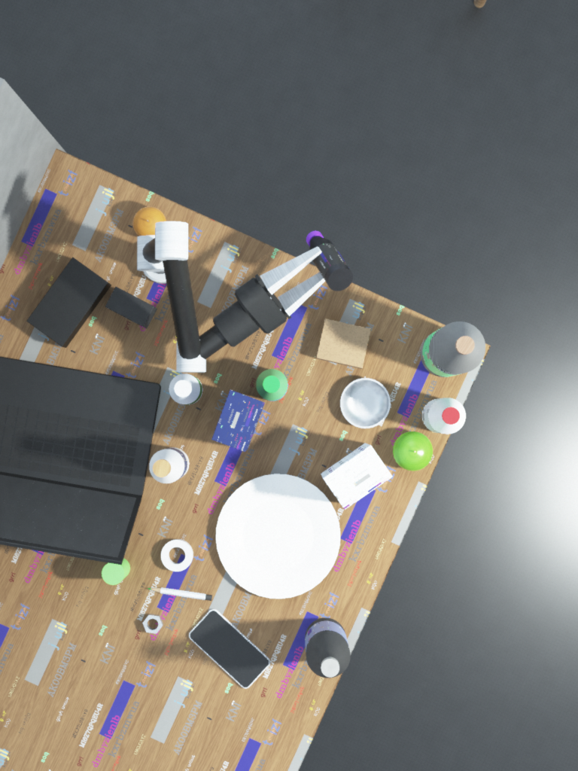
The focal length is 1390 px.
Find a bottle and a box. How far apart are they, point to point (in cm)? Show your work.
Bottle: at (168, 464), depth ~ 233.8 cm
Box: at (68, 303), depth ~ 252.6 cm
Offset in the image plane ~ 34.6 cm
Depth offset = 252.6 - 233.8 = 18.8 cm
Straight-line distance = sqrt(offset in the image plane**2 + depth offset**2) = sqrt(34.6**2 + 18.8**2) = 39.4 cm
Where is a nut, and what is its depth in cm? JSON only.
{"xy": [148, 627], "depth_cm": 255.2}
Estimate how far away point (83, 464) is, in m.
2.556
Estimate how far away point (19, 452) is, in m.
2.557
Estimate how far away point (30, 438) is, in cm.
255.7
